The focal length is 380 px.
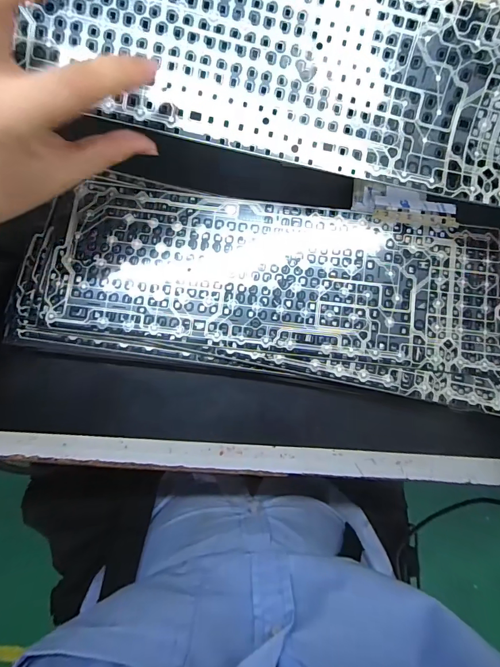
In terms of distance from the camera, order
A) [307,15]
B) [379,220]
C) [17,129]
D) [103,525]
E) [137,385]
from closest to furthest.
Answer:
[17,129] → [307,15] → [379,220] → [137,385] → [103,525]

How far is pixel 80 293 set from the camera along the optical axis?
0.959 feet

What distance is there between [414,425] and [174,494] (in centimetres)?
31.0

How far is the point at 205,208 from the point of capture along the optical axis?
11.70 inches

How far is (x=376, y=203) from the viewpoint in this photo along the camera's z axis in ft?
0.956

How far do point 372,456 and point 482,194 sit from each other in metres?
0.220

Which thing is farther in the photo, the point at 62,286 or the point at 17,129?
the point at 62,286

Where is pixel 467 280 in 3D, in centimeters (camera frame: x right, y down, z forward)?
(17.5, -4.3, 29.1)

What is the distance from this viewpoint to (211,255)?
296 millimetres

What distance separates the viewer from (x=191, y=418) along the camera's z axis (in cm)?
32.0

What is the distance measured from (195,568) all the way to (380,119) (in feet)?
1.227

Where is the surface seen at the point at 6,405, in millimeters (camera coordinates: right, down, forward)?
(-187, 52, 311)

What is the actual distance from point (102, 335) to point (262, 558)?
0.709 ft

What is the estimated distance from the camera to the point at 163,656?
0.241 metres

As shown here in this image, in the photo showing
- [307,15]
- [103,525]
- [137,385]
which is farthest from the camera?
[103,525]

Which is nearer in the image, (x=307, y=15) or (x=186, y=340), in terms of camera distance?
(x=307, y=15)

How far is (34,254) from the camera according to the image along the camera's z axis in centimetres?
29.4

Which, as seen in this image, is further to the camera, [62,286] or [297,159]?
[62,286]

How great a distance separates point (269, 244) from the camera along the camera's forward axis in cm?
29.5

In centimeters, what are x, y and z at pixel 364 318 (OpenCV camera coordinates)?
(9.0, -1.3, 29.3)

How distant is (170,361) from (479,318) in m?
0.243

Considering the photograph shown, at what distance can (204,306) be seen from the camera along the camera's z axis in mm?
295

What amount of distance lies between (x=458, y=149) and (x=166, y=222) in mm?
218
